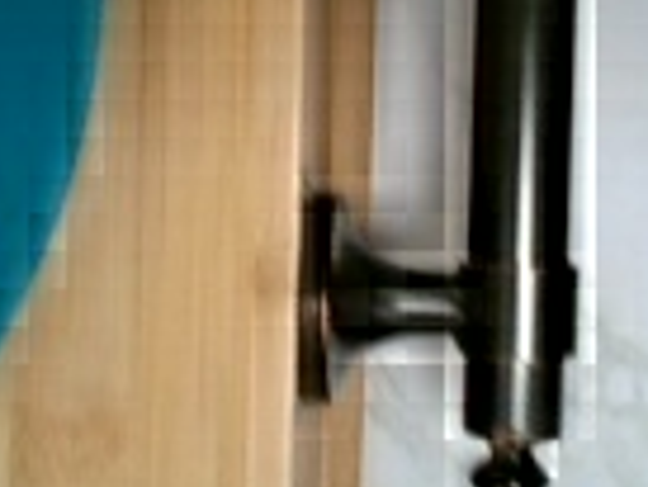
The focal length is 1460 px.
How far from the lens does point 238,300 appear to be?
10.38 inches

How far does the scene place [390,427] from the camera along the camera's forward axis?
0.391m

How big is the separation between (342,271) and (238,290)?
0.034 metres

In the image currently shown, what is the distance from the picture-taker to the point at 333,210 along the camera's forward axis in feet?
0.965

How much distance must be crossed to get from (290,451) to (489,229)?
64 mm

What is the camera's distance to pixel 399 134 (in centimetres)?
38.2

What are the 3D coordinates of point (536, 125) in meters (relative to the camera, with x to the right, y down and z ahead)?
(0.043, -0.024, 0.294)

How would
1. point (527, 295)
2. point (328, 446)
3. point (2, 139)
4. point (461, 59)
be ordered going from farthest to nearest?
point (461, 59) → point (328, 446) → point (527, 295) → point (2, 139)

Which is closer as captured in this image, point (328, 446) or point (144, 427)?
point (144, 427)

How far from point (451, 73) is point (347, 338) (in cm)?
11.0

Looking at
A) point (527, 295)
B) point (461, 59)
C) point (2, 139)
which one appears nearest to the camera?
point (2, 139)

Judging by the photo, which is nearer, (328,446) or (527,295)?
(527,295)

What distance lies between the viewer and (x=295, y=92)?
0.851 feet

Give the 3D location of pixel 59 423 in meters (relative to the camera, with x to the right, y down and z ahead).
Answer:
(-0.048, 0.033, 0.269)

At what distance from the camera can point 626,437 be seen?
385 mm

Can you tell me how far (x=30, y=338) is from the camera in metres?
0.269

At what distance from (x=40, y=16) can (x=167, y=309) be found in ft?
0.188

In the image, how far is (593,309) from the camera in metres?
0.384

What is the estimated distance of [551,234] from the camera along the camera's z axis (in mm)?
296

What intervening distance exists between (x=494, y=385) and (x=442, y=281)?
24 millimetres

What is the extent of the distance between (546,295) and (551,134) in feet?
0.107

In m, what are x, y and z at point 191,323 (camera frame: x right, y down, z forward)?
(-0.024, 0.014, 0.265)
